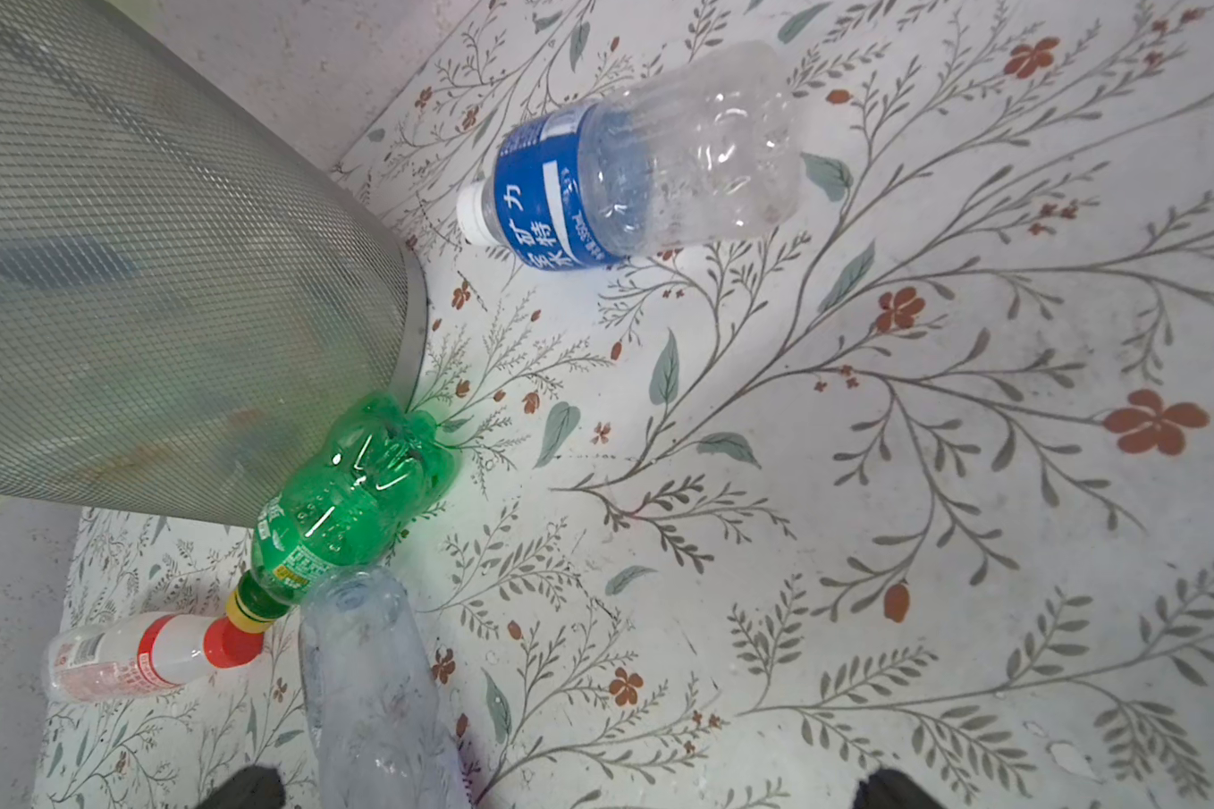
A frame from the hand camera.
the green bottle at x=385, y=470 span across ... 6 cm.
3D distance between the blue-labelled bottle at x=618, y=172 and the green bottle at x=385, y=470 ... 17 cm.
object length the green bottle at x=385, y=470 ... 16 cm.
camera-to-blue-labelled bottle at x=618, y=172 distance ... 24 cm.
